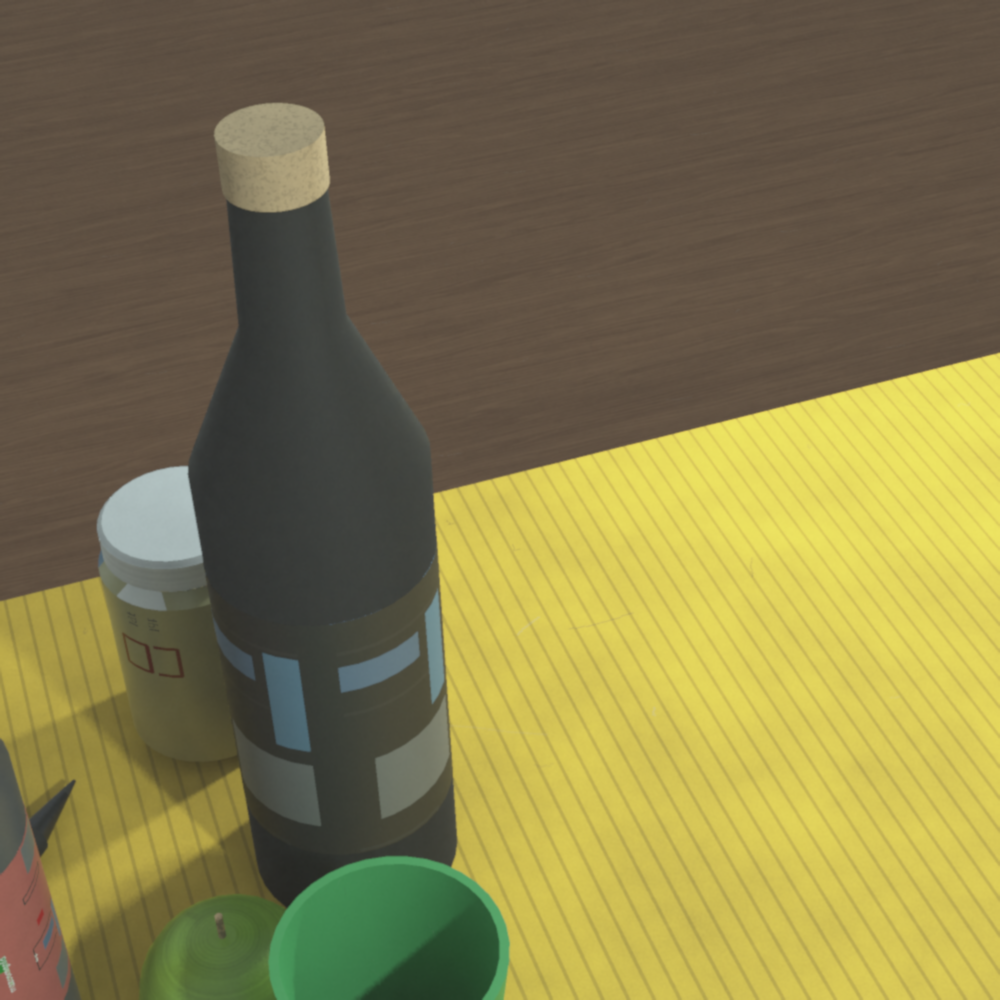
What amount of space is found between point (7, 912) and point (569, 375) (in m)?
1.50

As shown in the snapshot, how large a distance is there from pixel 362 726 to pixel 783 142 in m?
1.90

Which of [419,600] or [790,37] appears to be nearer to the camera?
[419,600]

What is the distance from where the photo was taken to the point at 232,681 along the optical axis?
61.5 centimetres

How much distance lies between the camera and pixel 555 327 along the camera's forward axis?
6.845 ft

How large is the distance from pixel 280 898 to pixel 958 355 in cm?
149.4

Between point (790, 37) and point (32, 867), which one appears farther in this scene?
point (790, 37)

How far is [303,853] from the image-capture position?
650 mm

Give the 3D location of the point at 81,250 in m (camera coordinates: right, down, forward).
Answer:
(-0.504, -0.300, 2.240)

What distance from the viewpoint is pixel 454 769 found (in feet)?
2.39

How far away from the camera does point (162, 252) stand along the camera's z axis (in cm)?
223.2

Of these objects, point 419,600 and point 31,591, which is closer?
point 419,600

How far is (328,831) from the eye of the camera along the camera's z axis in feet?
2.10

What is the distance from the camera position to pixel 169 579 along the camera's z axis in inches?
26.31

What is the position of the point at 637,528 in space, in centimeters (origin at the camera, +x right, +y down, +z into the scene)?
(6.2, 1.3, 83.5)

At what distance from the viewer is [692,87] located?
2.51 meters

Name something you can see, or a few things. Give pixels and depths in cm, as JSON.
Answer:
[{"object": "bottle", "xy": [318, 539], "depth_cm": 55.3}]

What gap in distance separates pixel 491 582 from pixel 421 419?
45.78 inches
